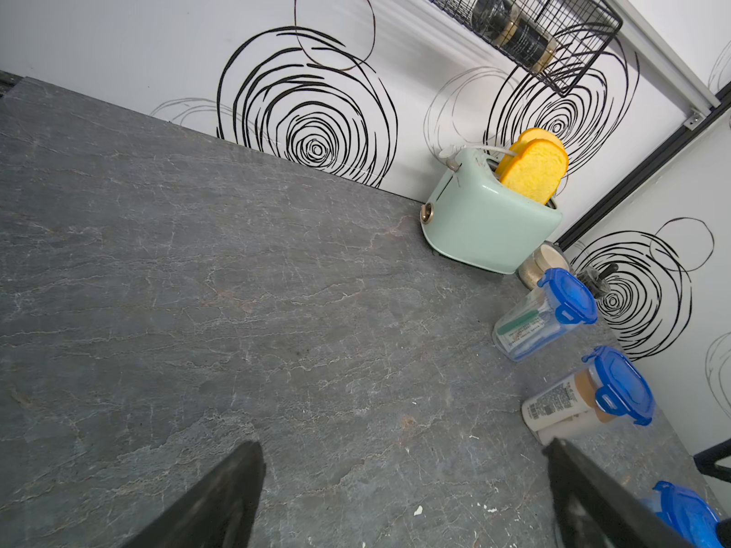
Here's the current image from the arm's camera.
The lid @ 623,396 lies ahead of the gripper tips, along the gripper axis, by 19.2 cm.
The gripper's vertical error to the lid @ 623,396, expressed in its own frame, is 18.4 cm down.
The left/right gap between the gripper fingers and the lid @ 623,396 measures 25.3 cm to the right.
